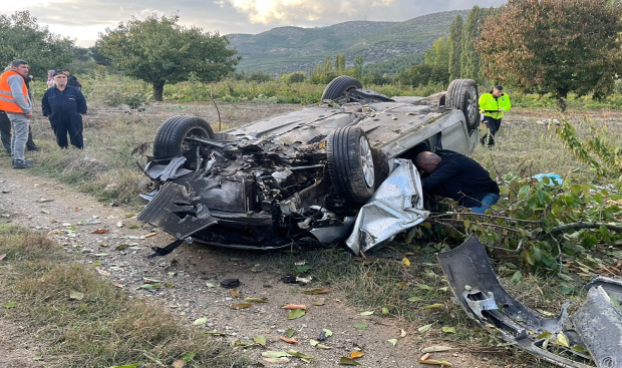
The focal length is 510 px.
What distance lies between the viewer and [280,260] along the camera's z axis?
4.72 meters

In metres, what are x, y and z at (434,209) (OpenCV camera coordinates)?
(1.29, 0.26, 5.32)

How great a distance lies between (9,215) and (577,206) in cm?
595

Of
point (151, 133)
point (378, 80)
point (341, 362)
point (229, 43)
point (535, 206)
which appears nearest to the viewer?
point (341, 362)

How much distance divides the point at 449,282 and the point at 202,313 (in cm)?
180

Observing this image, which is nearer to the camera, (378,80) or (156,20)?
(156,20)

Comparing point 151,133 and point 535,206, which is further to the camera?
point 151,133

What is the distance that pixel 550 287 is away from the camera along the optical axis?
13.3 feet

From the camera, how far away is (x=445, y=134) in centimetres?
622

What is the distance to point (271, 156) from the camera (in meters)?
4.75

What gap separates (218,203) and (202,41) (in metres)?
22.1

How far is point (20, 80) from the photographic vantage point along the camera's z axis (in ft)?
27.0

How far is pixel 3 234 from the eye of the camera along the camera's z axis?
4909 millimetres

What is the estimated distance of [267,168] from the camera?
15.2 ft

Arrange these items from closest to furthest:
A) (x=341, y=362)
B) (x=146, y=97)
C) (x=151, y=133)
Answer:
(x=341, y=362) < (x=151, y=133) < (x=146, y=97)

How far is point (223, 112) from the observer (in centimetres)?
1738

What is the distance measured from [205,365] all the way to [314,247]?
2107 mm

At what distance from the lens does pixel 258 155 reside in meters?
4.82

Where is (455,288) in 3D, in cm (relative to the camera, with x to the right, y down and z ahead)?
(103, 74, 364)

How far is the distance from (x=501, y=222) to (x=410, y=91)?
80.3ft

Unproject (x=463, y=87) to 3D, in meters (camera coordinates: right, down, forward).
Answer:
(2.16, -1.36, 7.14)

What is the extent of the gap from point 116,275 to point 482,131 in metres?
9.02

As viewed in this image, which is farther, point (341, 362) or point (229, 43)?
point (229, 43)
